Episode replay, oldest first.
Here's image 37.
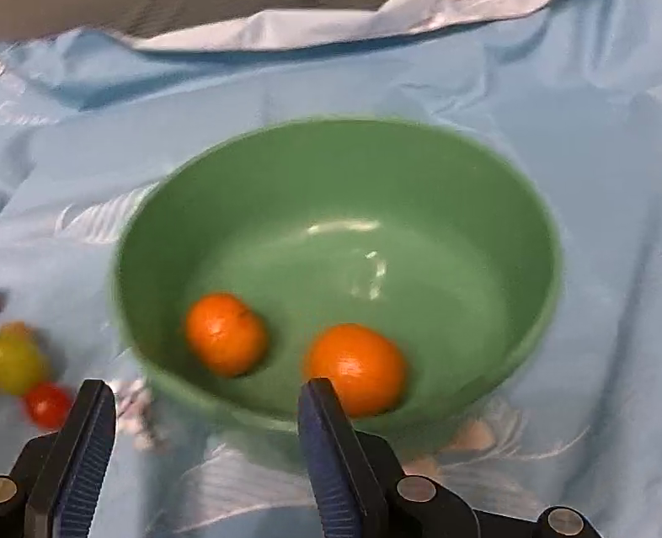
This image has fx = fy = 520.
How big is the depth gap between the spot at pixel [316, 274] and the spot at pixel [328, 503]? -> 8.8 inches
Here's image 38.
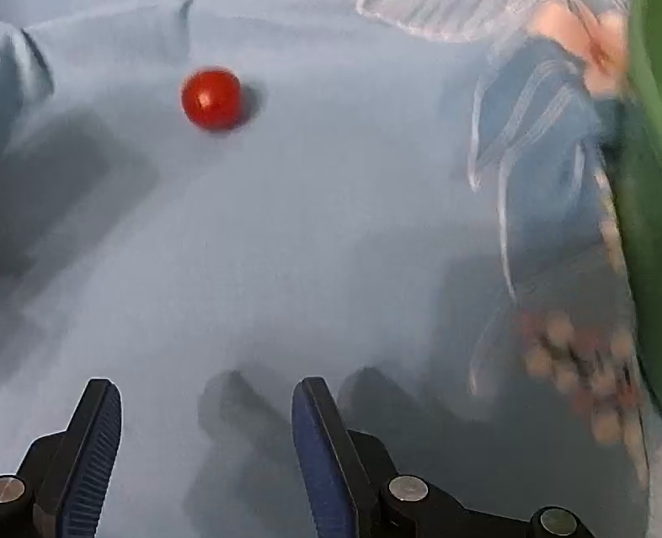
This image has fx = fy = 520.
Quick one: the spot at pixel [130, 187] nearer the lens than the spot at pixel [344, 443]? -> nope
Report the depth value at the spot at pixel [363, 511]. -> 3.1 inches
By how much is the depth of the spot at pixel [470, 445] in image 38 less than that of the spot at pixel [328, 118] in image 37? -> 6.7 inches
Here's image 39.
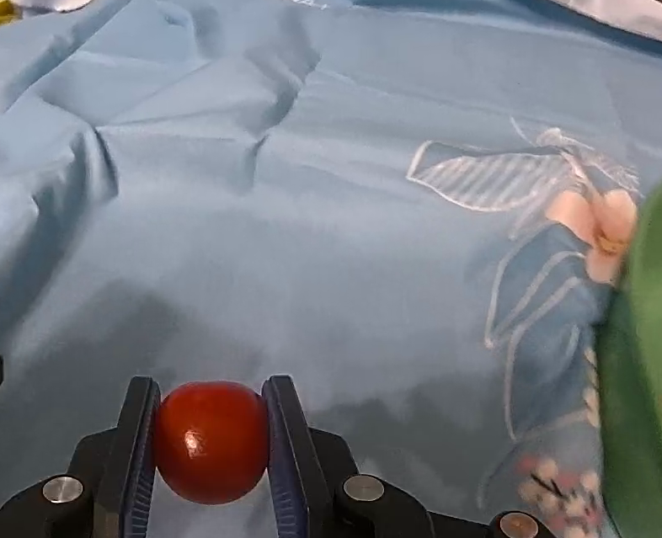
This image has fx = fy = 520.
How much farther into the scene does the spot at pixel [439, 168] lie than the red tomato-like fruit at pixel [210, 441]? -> 6.8 inches
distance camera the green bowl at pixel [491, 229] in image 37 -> 10.9 inches
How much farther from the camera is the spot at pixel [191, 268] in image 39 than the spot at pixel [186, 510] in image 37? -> 2.0 inches
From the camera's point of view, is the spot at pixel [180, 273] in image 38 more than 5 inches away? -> yep
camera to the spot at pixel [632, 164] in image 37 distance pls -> 15.6 inches
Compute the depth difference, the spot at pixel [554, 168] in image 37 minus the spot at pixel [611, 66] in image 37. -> -4.1 inches
